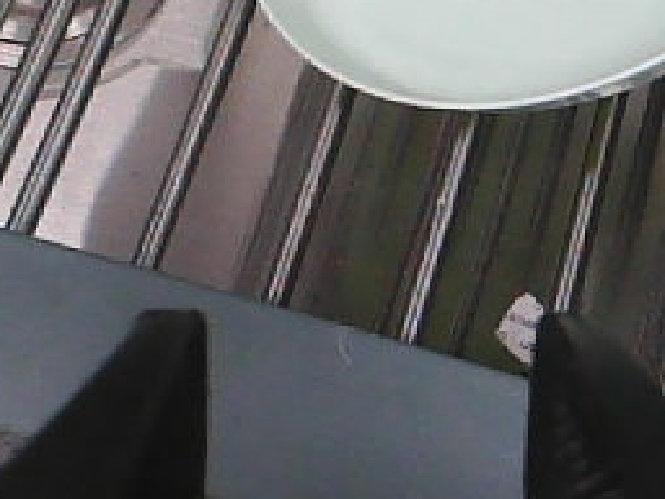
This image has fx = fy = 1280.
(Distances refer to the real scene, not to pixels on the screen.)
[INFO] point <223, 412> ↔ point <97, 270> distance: 3.9 cm
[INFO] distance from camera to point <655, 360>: 33.1 cm
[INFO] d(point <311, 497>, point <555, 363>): 13.6 cm
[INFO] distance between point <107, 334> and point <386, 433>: 5.7 cm
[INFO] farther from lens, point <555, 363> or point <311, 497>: Point <311, 497>
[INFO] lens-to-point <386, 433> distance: 23.9 cm
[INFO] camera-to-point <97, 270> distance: 25.7 cm
